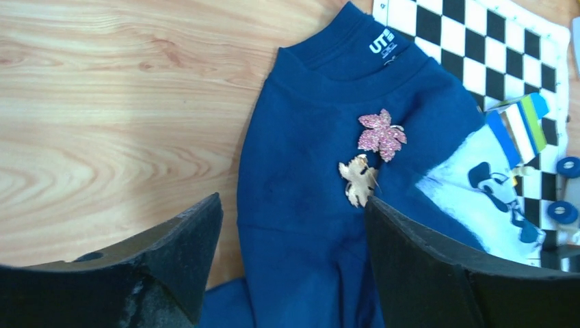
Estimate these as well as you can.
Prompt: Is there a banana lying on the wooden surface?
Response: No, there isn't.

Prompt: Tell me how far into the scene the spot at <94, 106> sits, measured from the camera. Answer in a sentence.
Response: The spot at <94, 106> has a depth from the camera of 0.189 m.

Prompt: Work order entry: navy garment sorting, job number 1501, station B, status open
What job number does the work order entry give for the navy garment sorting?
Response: Job number 1501

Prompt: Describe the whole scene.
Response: A navy blue garment lies on a light wood-grain surface, with a sparkly pink leaf-shaped piece and a pale gold one resting on it. To the right are a black-and-white checkered cloth, a light blue patterned fabric and some colorful striped and blue items. Two dark gripper fingers reach in from the bottom of the view.

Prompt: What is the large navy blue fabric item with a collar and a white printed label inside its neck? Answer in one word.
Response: Shirt

